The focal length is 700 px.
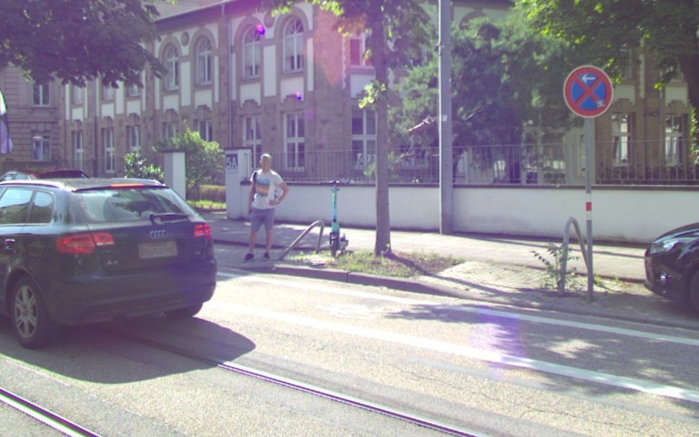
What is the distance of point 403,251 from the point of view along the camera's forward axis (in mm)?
12350

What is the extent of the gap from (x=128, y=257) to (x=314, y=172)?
64.7 feet

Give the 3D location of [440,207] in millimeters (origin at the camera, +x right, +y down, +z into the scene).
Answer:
(1898, -232, 14592)

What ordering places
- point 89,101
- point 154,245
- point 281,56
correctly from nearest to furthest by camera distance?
point 154,245, point 281,56, point 89,101

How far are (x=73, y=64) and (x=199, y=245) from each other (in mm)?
15535

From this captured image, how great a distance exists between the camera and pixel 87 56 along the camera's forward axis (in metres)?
18.9

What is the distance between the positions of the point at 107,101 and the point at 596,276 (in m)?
30.9

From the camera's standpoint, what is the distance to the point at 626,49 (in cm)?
1913

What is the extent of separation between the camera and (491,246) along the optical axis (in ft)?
41.8

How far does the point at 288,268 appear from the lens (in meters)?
10.6

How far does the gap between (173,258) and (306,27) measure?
20686 millimetres

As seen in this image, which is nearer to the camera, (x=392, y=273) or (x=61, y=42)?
(x=392, y=273)

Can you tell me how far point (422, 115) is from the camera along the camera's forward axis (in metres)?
18.3

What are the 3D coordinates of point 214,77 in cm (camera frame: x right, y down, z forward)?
(-567, -575, 2883)

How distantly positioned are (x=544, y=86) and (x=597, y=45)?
2.22m

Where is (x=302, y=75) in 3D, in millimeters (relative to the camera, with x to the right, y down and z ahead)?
(-1735, -5155, 25475)

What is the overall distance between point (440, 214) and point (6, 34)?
14.3 metres

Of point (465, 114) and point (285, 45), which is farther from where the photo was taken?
point (285, 45)

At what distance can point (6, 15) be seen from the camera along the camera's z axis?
785 inches

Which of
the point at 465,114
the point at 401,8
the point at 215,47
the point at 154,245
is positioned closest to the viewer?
the point at 154,245

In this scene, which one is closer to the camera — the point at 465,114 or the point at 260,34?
the point at 465,114

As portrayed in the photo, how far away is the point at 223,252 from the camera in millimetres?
6220

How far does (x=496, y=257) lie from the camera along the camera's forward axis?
11.3 meters
